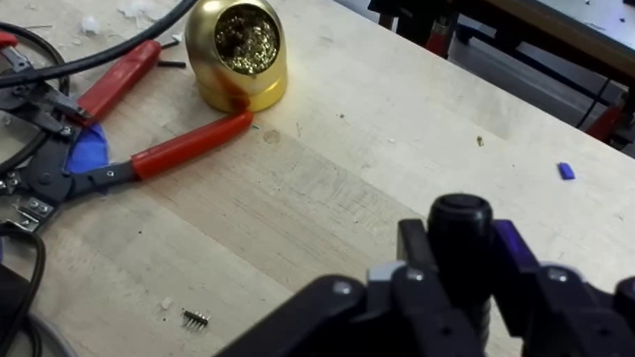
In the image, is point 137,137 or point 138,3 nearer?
point 137,137

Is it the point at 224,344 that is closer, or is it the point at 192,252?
the point at 224,344

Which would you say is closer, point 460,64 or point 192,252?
point 192,252

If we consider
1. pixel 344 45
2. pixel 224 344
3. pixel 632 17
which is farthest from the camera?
pixel 632 17

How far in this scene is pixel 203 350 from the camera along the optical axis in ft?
0.968

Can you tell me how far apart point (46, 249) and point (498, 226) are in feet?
0.877

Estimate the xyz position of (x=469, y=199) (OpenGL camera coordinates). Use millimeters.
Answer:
(48, -7, -155)

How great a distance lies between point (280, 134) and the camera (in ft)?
1.221

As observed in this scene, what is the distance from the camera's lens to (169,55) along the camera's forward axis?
0.407m

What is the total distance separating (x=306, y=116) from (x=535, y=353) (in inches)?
11.04

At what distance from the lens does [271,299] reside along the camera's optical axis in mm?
310

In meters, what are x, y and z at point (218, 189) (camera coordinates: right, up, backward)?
(-0.065, -0.008, -0.349)

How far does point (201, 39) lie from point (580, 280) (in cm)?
28.0

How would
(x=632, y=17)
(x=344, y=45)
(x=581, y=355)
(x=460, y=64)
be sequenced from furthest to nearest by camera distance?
(x=460, y=64) → (x=632, y=17) → (x=344, y=45) → (x=581, y=355)

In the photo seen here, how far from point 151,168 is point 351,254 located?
0.141m

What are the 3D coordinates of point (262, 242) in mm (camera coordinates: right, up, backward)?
(-34, -41, -329)

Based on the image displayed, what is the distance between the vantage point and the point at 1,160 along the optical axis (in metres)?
0.359

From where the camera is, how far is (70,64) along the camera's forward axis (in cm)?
37.3

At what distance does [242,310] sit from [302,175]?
0.330ft

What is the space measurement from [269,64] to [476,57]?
145.0cm

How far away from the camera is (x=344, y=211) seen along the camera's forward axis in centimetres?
34.1

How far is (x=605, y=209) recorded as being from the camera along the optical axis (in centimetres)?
34.2

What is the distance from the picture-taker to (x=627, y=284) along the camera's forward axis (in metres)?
0.117
